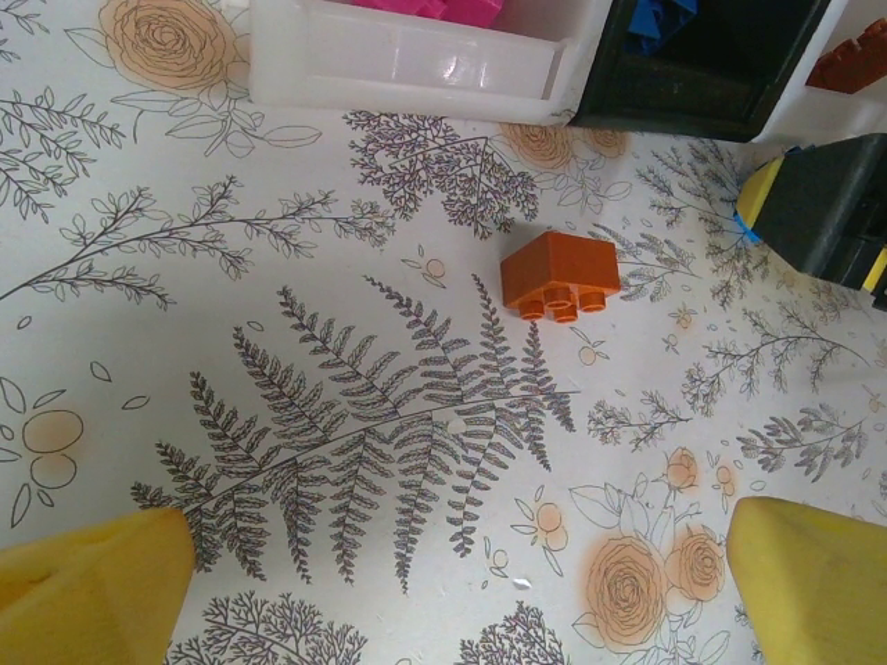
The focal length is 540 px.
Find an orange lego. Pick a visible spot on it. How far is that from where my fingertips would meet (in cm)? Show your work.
Where the fingertips would meet: at (458, 530), depth ≈ 9.4 cm
Orange lego: at (561, 273), depth ≈ 18.6 cm
Ahead = object depth − fingertip depth = 18.6 − 9.4 = 9.2 cm
Right of the fingertips ≈ 3.7 cm
Down from the fingertips ≈ -5.5 cm
Total distance = √(ahead² + right² + down²) = √(9.2² + 3.7² + (-5.5)²) = 11.3 cm
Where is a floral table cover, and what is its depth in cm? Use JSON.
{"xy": [264, 340], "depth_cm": 16.7}
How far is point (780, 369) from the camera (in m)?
0.277
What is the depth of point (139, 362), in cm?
15.0
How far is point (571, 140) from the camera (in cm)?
25.0
